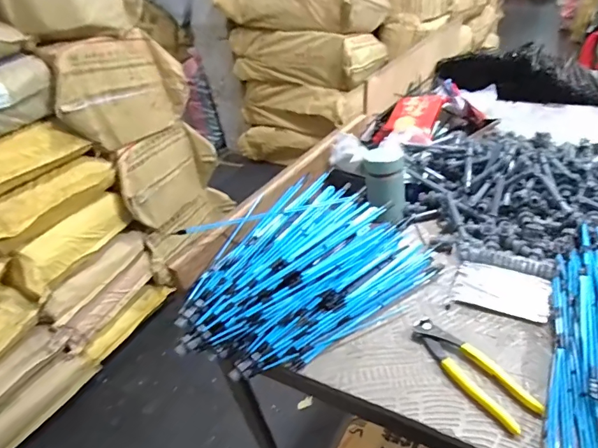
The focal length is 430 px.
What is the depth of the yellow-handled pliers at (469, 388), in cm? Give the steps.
Edges: (427, 318), (538, 416)
Real span across the view ≈ 17.0 cm
Span in the image = sqrt((538 - 427)^2 + (416 - 318)^2) = 148 px
Distance from the camera = focal length * real span / span in the image = 430 * 17.0 / 148 = 49.4 cm
